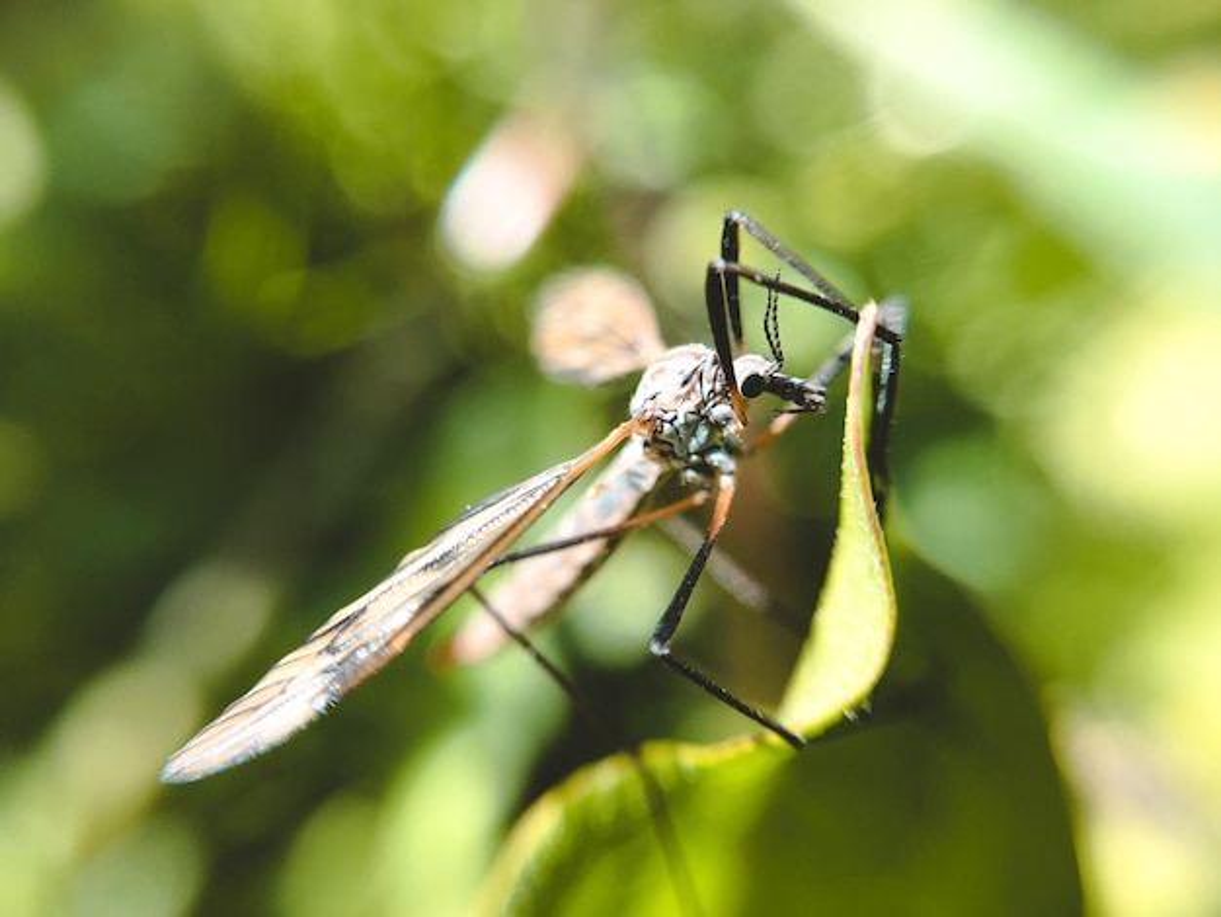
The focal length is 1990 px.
How far does the camera sit from the crane fly?
[A] 135 millimetres [B] 35 millimetres [C] 55 millimetres [D] 86 millimetres
[C]
